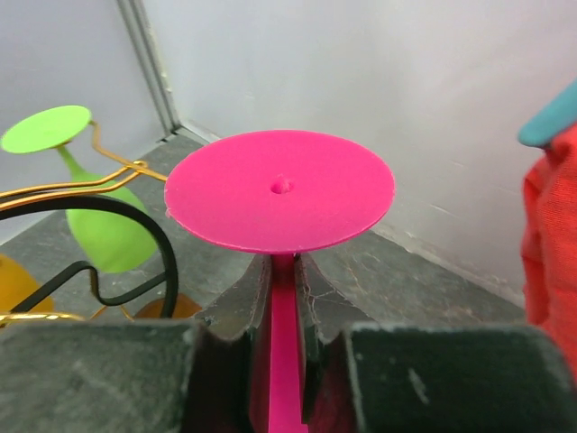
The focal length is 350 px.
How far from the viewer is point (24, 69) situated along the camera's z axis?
1.796 feet

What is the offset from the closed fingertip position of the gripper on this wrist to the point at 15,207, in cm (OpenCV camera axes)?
(-15.8, -2.3, 5.5)

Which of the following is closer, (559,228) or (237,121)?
(559,228)

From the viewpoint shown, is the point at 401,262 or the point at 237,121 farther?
the point at 237,121

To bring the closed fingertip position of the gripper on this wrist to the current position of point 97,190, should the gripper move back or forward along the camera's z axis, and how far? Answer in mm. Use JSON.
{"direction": "forward", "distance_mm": 102}

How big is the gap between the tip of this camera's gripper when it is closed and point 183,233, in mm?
435

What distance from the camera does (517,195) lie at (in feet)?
1.166

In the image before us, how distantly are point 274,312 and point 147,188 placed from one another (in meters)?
0.571

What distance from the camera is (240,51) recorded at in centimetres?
50.6

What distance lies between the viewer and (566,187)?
0.358 ft

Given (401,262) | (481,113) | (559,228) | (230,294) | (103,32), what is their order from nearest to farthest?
(230,294), (559,228), (481,113), (401,262), (103,32)

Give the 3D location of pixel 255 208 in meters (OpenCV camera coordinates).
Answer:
(-0.010, -0.003, 0.108)

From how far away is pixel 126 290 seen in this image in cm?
48.8

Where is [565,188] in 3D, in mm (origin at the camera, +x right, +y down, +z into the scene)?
(87, -9, 110)

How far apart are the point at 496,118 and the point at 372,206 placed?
0.291 meters

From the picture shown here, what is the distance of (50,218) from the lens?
0.593m

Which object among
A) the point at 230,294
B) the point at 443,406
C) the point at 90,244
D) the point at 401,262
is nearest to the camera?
the point at 443,406

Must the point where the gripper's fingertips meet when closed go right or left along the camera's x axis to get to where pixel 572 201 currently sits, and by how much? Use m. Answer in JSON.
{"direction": "right", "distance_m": 0.091}

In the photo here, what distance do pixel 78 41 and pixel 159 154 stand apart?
226 millimetres

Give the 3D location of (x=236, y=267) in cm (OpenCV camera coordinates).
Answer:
(-7.4, 7.1, 50.2)

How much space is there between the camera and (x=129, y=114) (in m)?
0.713

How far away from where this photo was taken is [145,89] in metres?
0.716

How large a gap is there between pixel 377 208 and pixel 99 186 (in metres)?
0.241

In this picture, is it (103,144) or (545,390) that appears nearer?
(545,390)

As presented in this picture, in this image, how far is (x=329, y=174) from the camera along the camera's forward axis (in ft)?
0.397

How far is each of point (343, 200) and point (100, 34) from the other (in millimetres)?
683
